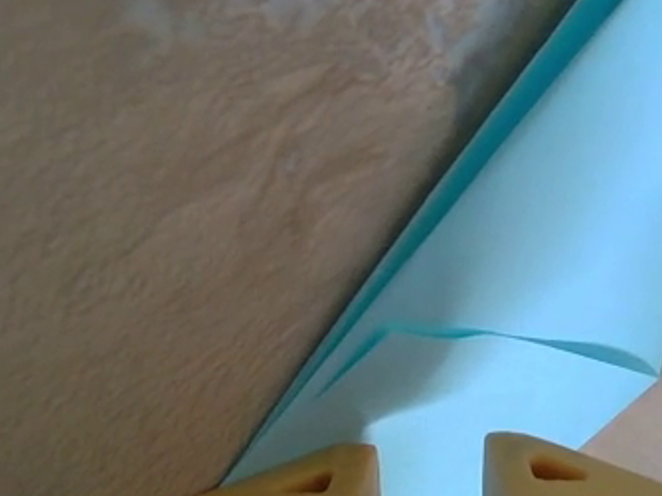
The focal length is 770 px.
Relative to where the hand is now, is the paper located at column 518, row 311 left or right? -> Right.
